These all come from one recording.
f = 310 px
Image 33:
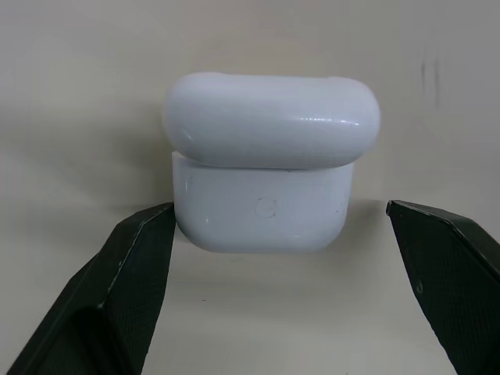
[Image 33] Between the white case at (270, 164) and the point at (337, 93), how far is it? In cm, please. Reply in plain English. Close to 2.3 cm.
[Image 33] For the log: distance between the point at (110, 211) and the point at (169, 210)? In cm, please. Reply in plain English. It's about 3.7 cm.
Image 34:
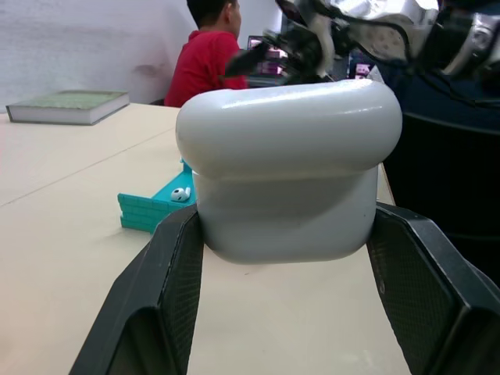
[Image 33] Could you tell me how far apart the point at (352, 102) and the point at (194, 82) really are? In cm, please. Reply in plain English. Roughly 3.7 cm.
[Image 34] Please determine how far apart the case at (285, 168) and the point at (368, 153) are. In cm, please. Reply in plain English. I'd say 1.9 cm.
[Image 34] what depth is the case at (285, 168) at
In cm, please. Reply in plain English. That's 7.3 cm.
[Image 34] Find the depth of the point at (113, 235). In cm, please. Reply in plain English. The camera is 27.3 cm from the point at (113, 235).
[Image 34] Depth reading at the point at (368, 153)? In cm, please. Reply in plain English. Close to 7.1 cm.
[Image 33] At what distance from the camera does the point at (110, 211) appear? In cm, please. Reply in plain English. Around 11.2 cm.
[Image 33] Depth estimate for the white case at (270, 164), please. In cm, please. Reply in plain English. 7.7 cm from the camera.
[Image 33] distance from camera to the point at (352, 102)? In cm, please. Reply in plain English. Roughly 7.1 cm.
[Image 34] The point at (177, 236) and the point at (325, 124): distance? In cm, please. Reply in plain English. About 4.3 cm apart.
